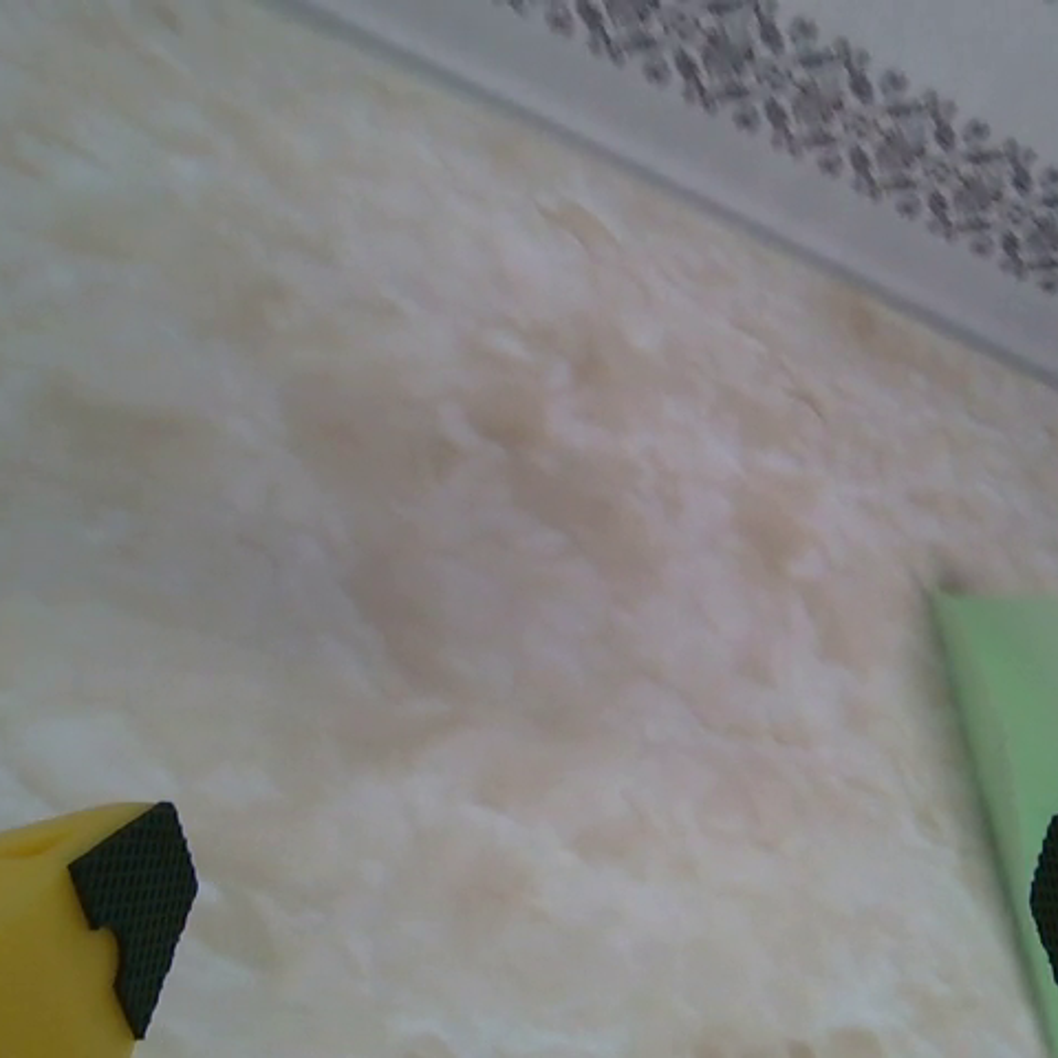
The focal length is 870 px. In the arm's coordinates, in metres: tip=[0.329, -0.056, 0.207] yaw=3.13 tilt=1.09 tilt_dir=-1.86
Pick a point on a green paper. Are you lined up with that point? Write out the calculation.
Green paper: at (1019, 651)
Spot straight below the gripper: (286, 986)
Gap right in the image ≈ 0.320 m
Gap up in the image ≈ 0.162 m
Image right, in the arm's axes = (cos(yaw), sin(yaw)) = (cos(3.13), sin(3.13)) = (-1.000, 0.012)
Image up, in the arm's axes = (-sin(yaw), cos(yaw)) = (-0.012, -1.000)
Move = gap right × image right + gap up × image up = 0.320 × (-1.000, 0.012) + 0.162 × (-0.012, -1.000) = (-0.322, -0.158) m
Target = tip + move = (0.329, -0.056) + (-0.322, -0.158) = (0.007, -0.214) m
Distance to move = √((-0.322)² + (-0.158)²) = 0.359 m
Lined up (within 0.02 m)? 0.359 ≥ 0.02, so no
